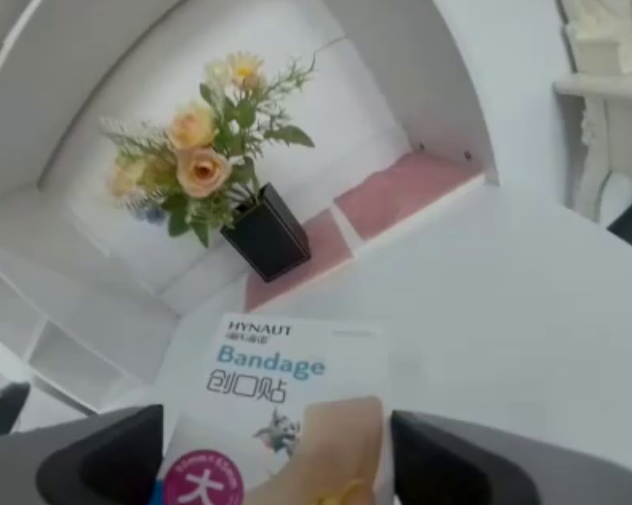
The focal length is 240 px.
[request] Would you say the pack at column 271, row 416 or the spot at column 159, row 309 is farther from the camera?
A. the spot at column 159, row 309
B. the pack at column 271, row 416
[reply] A
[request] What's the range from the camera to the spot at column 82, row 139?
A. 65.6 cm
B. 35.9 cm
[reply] B
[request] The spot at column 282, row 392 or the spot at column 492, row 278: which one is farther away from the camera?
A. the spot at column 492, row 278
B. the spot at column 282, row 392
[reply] A
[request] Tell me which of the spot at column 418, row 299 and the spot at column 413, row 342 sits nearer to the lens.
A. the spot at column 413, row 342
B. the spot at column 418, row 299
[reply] A
